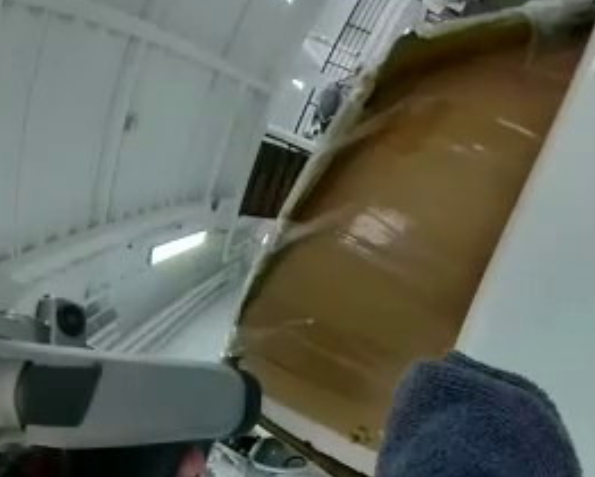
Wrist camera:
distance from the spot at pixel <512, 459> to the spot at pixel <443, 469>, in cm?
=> 1.9
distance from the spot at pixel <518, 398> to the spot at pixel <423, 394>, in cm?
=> 2.7
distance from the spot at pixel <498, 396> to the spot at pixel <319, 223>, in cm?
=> 22.2
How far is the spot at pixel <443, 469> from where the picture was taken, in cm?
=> 6.5
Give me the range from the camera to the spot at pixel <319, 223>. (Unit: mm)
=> 286
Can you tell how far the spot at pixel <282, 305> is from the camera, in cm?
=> 28.8
